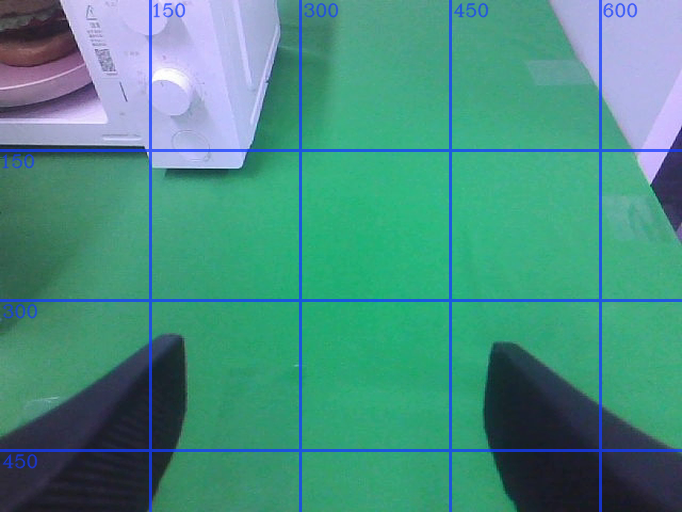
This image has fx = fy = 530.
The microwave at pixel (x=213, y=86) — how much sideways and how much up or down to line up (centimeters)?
Left: 10.1 cm, up: 2.9 cm.
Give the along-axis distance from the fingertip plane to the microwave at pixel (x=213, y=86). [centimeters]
Roughly 36.9 cm.
